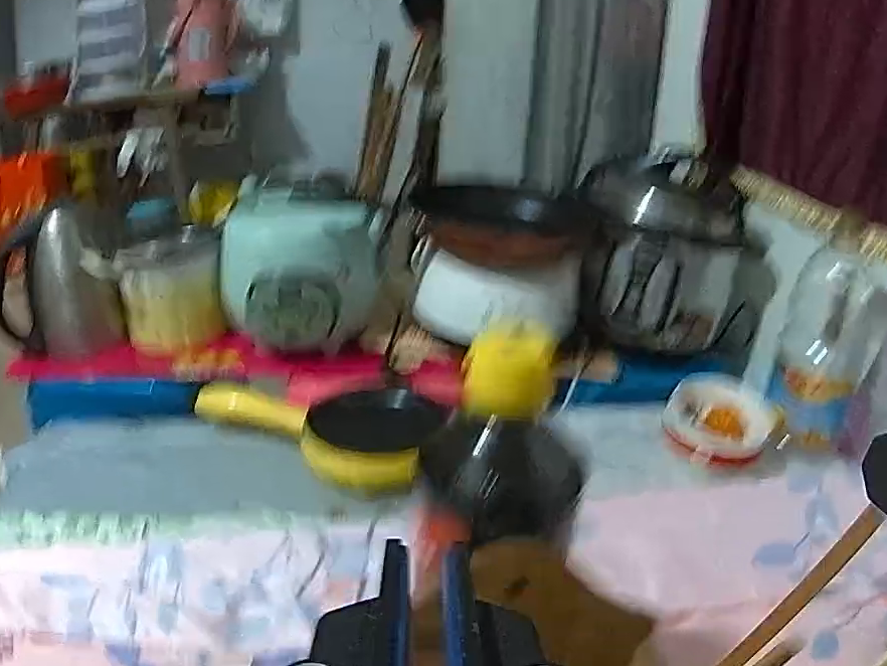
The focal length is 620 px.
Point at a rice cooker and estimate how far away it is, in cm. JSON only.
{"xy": [298, 268], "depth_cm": 72.6}
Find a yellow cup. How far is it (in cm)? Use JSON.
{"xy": [505, 368], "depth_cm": 23.3}
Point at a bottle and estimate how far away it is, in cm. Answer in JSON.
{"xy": [825, 344], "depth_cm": 60.0}
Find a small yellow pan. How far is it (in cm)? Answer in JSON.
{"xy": [362, 439], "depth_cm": 59.6}
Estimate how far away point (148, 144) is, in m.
1.585
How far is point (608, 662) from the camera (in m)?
0.261
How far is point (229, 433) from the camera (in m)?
0.676
